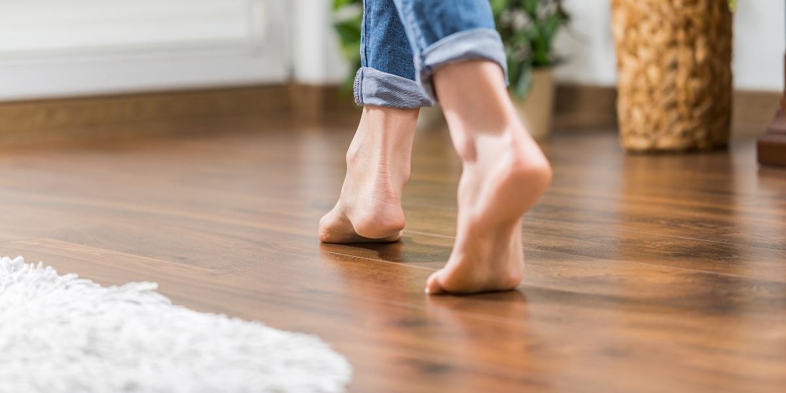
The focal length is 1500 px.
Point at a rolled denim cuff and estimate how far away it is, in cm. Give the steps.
Position in the image: (460, 52)
Edges: (418, 68), (502, 39)
Span in pixels = √((502 − 418)² + (68 − 39)²) = 89 px
Actual span ≈ 11.5 cm
Depth = focal length × actual span ÷ span in pixels = 1500 × 11.5 ÷ 89 = 193.8 cm
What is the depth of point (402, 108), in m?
2.369
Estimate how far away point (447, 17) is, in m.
1.950
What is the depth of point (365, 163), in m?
2.404
